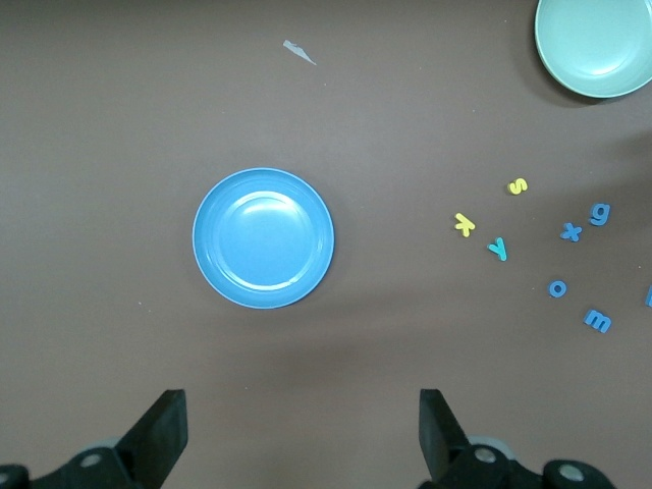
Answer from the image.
Prompt: What distance is pixel (505,55) from the camera at? (Unit: inches) Round it. Don't use digits.
Response: Twenty-two inches.

Prompt: What's the distance to pixel (324,125) from the camera position? (Unit: inches) Round it. Don't use digits.
Response: Twenty-two inches.

Prompt: Does pixel (558,214) lie beyond 10 inches of the camera? Answer yes or no.
Response: Yes.

Prompt: Distance, pixel (324,125) to pixel (505,55)? (Unit: inches) Round it. Don't use digits.
Response: Eleven inches.

Prompt: Say how far pixel (309,157) is from pixel (558,214). (Unit: inches) Round it. Don't use digits.
Response: Fifteen inches.

Prompt: Estimate how far from the lens pixel (309,157) is. (Unit: inches) Round it. Don't use digits.
Response: Twenty-two inches.

